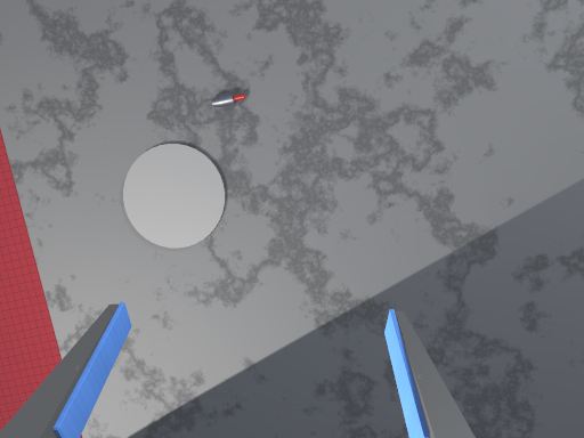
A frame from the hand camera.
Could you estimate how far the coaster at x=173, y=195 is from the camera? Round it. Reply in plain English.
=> Somewhere near 0.37 m.
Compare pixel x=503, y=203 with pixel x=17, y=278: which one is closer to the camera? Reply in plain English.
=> I'd say pixel x=503, y=203.
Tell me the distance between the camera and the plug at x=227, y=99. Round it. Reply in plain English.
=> It's 0.35 m away.
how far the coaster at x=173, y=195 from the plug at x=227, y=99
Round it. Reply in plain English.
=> Approximately 0.10 m.
